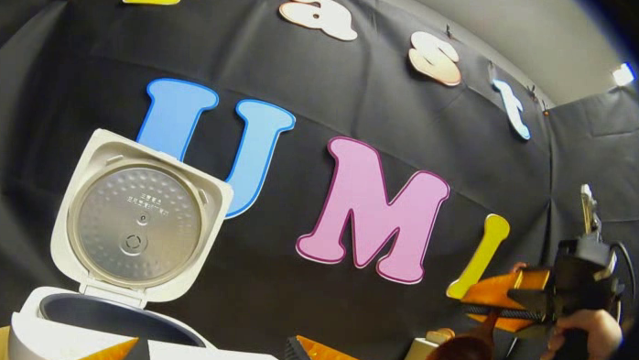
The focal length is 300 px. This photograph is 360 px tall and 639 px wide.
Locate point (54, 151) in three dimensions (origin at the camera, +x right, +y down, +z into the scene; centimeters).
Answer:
(-55.7, -9.3, 44.0)

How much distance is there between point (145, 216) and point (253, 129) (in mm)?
322

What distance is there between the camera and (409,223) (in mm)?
678

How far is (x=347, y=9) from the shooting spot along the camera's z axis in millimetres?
795

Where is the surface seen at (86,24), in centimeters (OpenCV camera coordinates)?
(-58.2, -54.4, 52.2)

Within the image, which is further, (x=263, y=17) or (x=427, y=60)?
(x=427, y=60)

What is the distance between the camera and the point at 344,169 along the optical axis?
64.3cm

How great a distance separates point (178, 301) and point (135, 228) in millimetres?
267

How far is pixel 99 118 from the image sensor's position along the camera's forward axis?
490 millimetres

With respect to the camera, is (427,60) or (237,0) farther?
(427,60)

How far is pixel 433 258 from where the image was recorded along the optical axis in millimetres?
705

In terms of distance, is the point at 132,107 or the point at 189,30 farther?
the point at 189,30

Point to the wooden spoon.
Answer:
[460,357]

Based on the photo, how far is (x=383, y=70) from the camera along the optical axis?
75.5 cm

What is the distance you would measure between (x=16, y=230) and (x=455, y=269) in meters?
1.109

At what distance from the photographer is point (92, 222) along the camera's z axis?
29.5 centimetres

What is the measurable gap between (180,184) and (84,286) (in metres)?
0.221

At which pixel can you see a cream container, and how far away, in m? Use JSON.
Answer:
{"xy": [420, 357], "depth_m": 0.656}

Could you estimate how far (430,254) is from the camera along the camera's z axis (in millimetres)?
692
